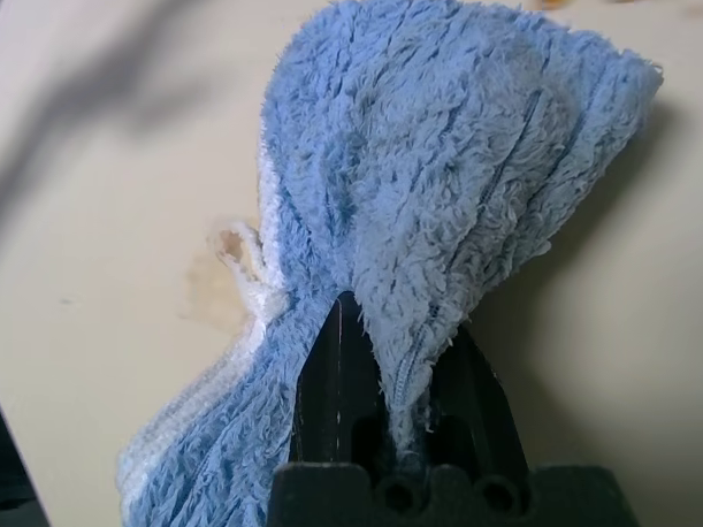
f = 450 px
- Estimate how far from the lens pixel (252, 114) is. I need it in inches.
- Roughly 7.9 inches from the viewpoint.
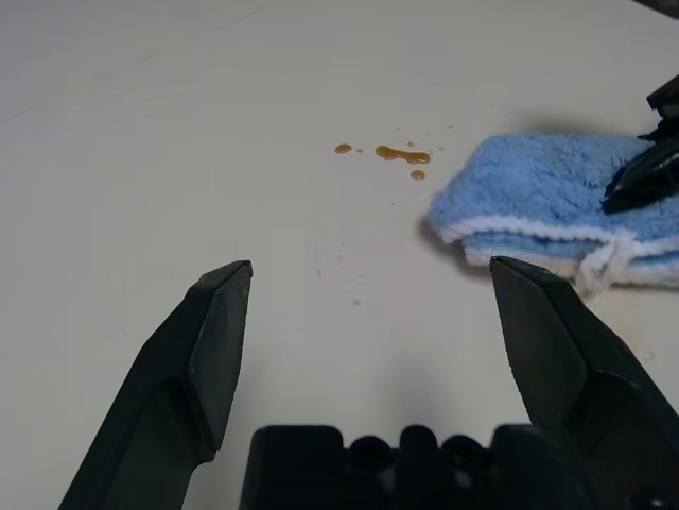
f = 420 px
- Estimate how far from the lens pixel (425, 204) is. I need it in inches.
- Roughly 10.8 inches from the viewpoint.
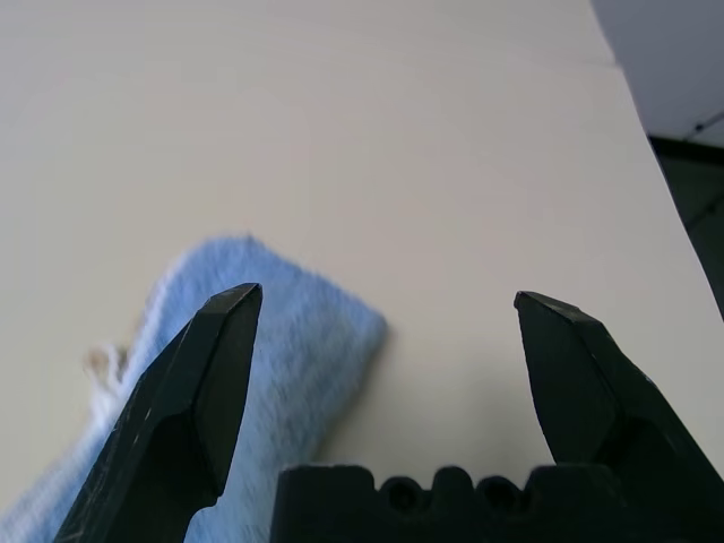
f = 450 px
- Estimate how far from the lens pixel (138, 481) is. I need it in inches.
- Roughly 2.6 inches from the viewpoint.
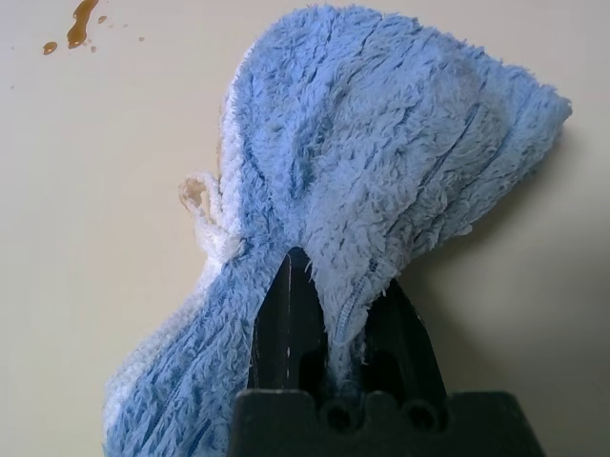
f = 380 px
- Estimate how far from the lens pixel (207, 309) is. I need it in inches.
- Roughly 4.3 inches from the viewpoint.
